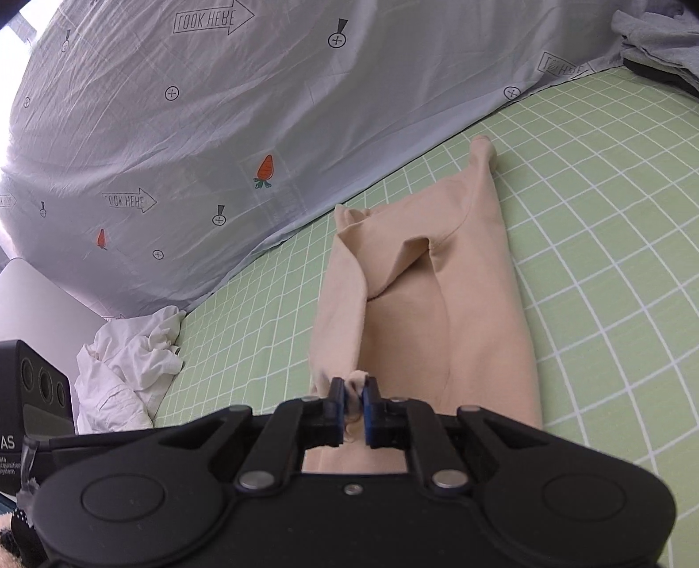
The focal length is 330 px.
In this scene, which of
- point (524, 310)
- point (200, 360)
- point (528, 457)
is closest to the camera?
point (528, 457)

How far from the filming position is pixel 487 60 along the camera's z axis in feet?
1.340

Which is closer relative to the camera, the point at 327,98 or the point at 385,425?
the point at 385,425

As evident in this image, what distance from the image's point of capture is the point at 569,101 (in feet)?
1.141

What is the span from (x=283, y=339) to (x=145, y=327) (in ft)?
1.580

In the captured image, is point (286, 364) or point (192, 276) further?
point (192, 276)

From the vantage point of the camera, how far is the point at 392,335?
0.893ft

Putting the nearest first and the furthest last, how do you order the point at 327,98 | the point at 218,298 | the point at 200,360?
the point at 327,98
the point at 200,360
the point at 218,298

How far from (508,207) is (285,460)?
326 millimetres

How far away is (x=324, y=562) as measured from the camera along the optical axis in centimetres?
3.5

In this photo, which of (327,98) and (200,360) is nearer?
(327,98)

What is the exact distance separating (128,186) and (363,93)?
48.6 centimetres

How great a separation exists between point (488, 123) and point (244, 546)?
551mm

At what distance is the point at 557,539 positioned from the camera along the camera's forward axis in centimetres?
3.1

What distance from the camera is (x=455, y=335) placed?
0.238 m

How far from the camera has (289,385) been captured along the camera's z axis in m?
0.348

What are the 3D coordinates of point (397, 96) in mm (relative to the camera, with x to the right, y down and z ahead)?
(77, -312, 481)

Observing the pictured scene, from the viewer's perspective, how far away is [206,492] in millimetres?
47

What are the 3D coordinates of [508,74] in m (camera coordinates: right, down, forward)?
(0.256, -0.348, 0.414)

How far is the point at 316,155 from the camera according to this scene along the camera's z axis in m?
0.554

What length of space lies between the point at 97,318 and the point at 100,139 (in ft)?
1.843

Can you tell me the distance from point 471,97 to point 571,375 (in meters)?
0.468

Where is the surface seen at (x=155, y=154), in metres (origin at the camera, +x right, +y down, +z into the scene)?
(-0.365, -0.248, 0.508)
